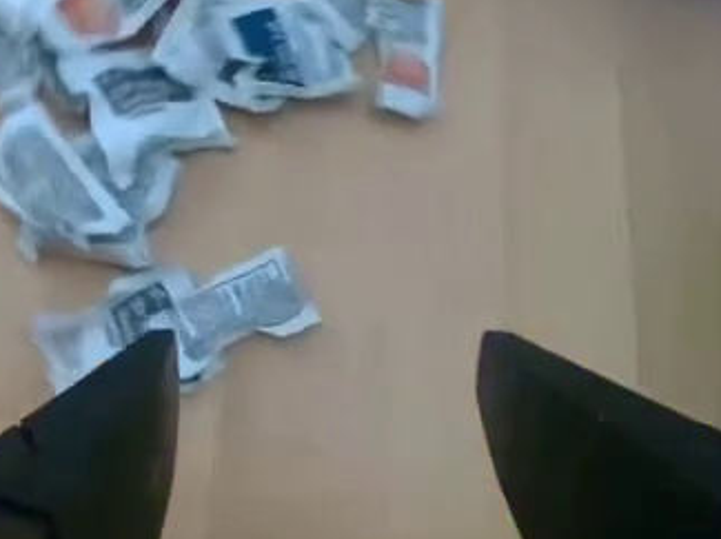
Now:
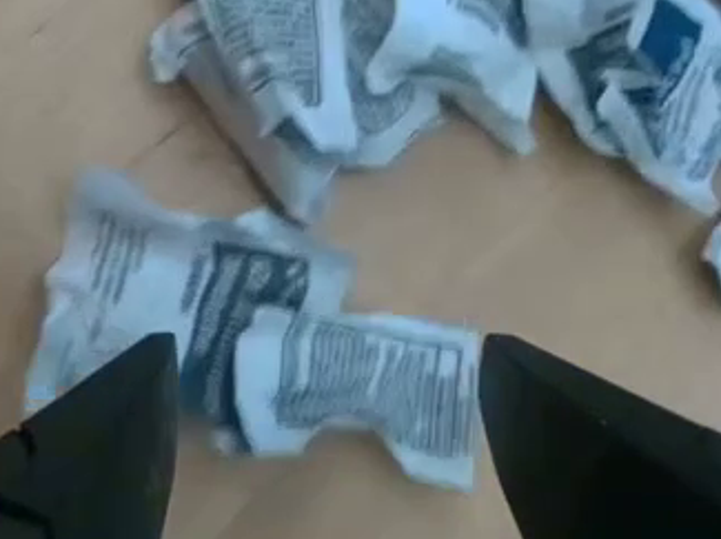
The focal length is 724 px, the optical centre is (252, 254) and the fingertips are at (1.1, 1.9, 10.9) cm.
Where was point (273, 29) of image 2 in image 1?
[61, 200]
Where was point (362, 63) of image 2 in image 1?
[113, 178]
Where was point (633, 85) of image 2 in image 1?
[255, 70]
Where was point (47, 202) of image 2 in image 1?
[25, 349]
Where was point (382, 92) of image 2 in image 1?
[128, 184]
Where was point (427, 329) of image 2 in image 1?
[250, 263]
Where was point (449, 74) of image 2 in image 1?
[160, 146]
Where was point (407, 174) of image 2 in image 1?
[182, 202]
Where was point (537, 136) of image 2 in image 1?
[238, 125]
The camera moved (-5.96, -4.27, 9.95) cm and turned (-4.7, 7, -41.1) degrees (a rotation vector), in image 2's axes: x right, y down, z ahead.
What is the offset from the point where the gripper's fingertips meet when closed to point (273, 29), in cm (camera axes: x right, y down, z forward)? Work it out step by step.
Match in image 1: (61, 200)
Lens distortion: small
Without the rotation = (61, 200) rotated by (4.7, -7, 41.1) degrees = (76, -8)
Disparity in x = 76 - 273 = -197 px
Pixels from centre = 76 - 252 = -176 px
Depth = (focal length * move right - pixels from centre * move ahead) / disparity = (724 * (-5.96) - (-176) * 9.95) / (-197) = (-4315.04 - (-1751.2)) / (-197) = -2563.84 / (-197) = 13.0 cm
Right of the camera = (x - centre x) * depth / focal length = (273 - 252) * 13.0 / 724 = 0.4 cm
Down from the camera = (y - centre y) * depth / focal length = (29 - 254) * 13.0 / 724 = -4.0 cm
From the fingertips = (right, down, depth) - fingertips = (0.4, -4.0, 13.0) - (1.1, 1.9, 10.9) = (-0.7, -5.9, 2.1) cm
Between the fingers? no
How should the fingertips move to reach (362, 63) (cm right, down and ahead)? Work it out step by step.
Match in image 1: (113, 178)
Lens distortion: small
Without the rotation = (113, 178) rotated by (4.7, -7, 41.1) degrees = (133, 12)
Disparity in x = 133 - 362 = -229 px
Pixels from centre = 133 - 252 = -119 px
Depth = (focal length * move right - pixels from centre * move ahead) / disparity = (724 * (-5.96) - (-119) * 9.95) / (-229) = (-4315.04 - (-1184.05)) / (-229) = -3130.99 / (-229) = 13.7 cm
Right of the camera = (x - centre x) * depth / focal length = (362 - 252) * 13.7 / 724 = 2.1 cm
Down from the camera = (y - centre y) * depth / focal length = (63 - 254) * 13.7 / 724 = -3.6 cm
From the fingertips = (right, down, depth) - fingertips = (2.1, -3.6, 13.7) - (1.1, 1.9, 10.9) = (1.0, -5.5, 2.8) cm
Between the fingers? no
